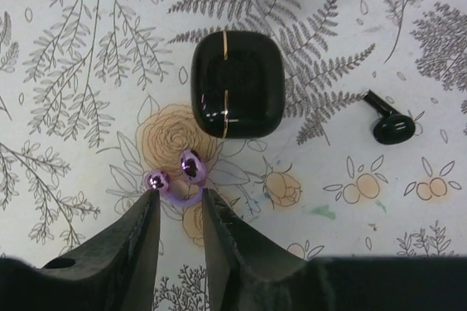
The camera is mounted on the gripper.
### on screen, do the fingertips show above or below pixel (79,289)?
above

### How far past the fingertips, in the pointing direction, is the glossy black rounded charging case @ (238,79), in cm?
5 cm

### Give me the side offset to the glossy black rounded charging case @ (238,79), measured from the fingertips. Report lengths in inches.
1 in to the right

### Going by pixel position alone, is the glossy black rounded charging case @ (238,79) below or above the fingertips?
above

